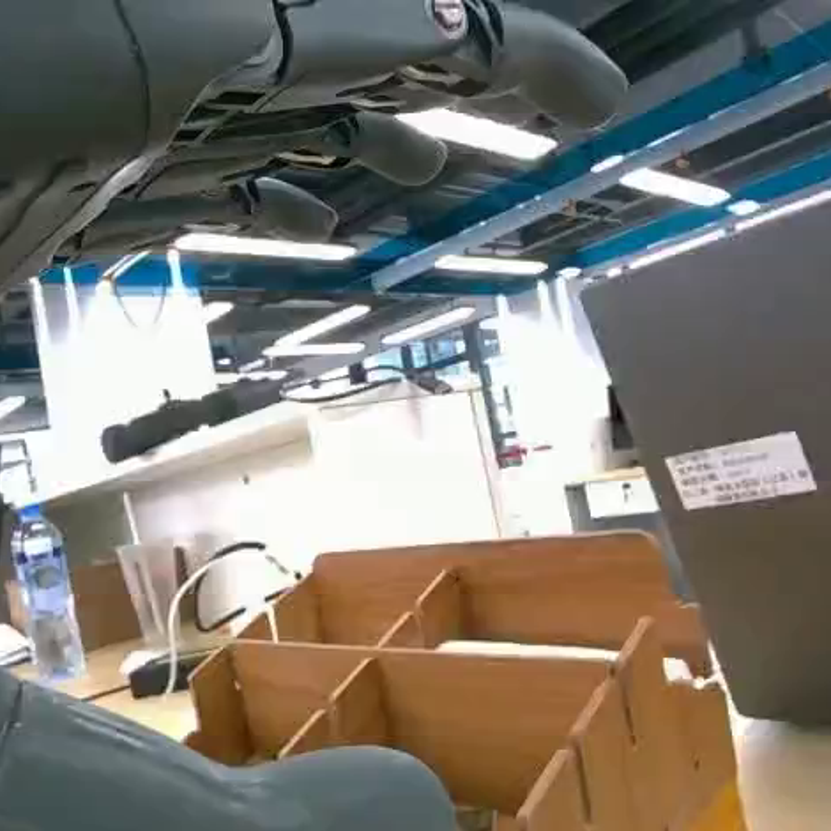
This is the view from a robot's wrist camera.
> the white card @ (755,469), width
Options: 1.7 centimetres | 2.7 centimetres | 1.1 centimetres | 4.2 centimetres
2.7 centimetres
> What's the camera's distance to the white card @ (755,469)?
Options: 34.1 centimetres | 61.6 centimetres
34.1 centimetres
